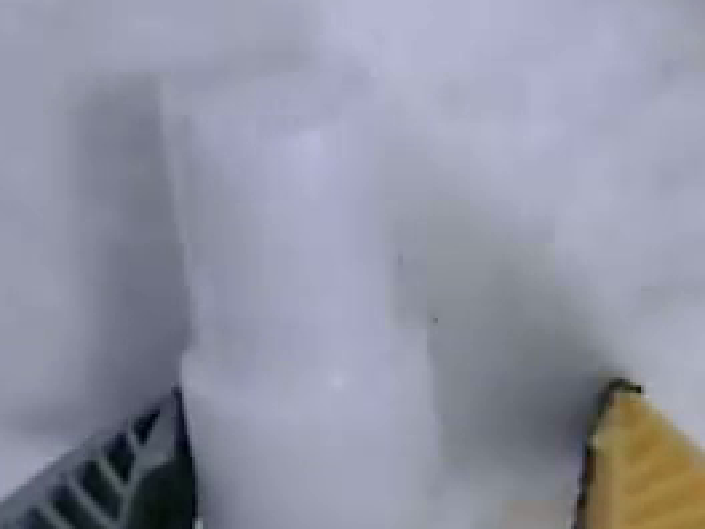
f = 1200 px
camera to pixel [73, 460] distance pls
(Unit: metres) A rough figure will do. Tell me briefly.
About 0.11 m.
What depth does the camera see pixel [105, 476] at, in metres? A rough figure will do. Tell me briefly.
About 0.11 m from the camera.
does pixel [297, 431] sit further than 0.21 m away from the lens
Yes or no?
No.
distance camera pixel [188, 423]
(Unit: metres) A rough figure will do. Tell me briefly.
0.11 m.
